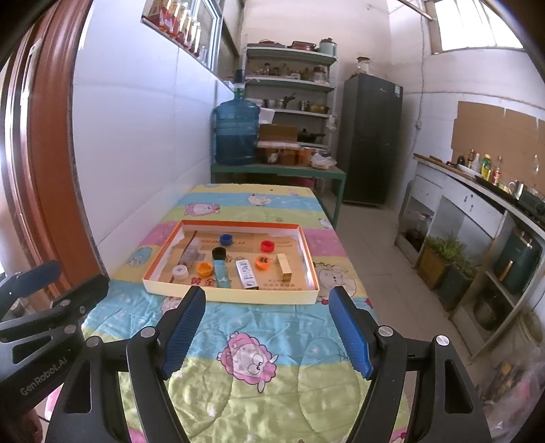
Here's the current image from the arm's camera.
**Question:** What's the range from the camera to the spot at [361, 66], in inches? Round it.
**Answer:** ~65 in.

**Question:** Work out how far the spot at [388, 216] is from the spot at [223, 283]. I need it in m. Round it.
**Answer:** ~2.21 m.

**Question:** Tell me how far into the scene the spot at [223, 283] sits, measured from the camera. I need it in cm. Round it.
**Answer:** ~35 cm.

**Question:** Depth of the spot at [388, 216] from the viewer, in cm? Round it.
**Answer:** ~204 cm.

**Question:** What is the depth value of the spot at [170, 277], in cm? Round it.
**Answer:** ~37 cm.

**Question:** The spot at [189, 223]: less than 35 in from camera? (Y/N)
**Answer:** Y.

